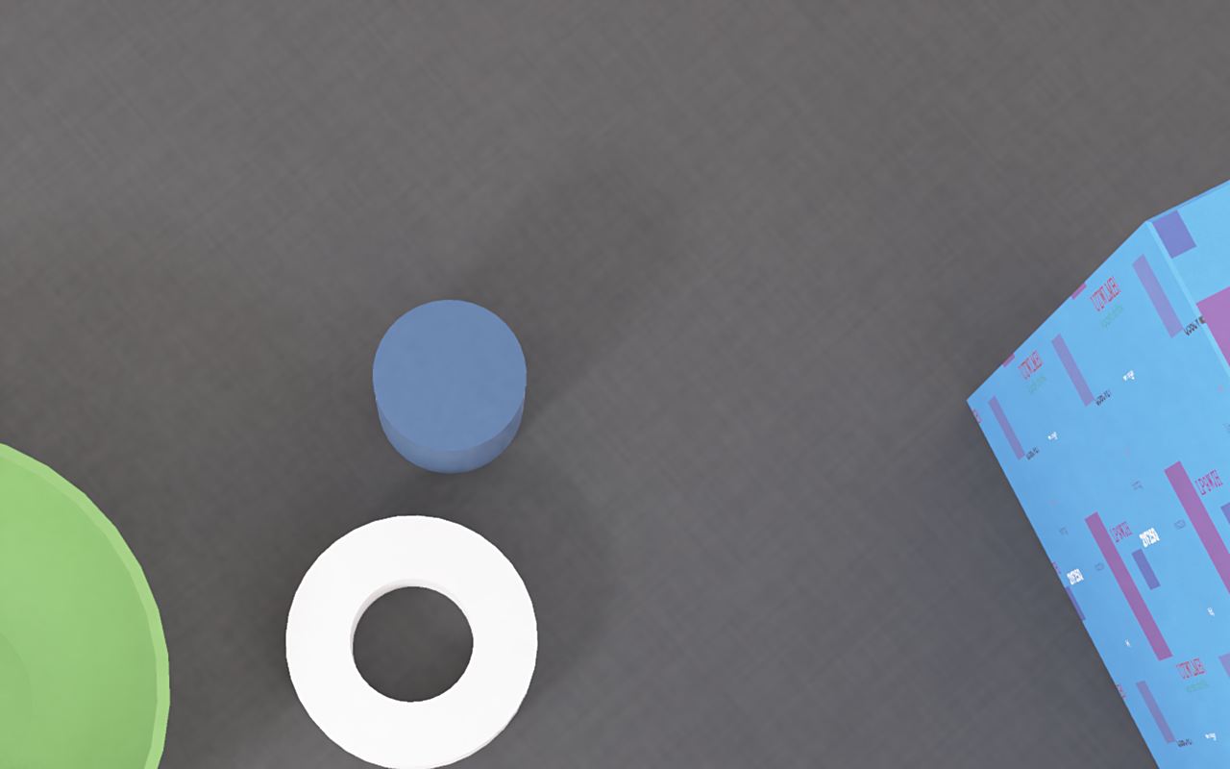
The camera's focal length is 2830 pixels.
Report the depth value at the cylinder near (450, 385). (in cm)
71.9 cm.
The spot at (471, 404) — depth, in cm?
71.9 cm.
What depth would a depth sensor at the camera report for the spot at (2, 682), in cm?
73.5 cm.
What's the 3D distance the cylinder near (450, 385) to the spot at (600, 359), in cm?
5.8 cm.
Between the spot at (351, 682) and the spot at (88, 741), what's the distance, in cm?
6.9 cm.
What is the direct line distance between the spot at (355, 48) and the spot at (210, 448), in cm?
11.7 cm.
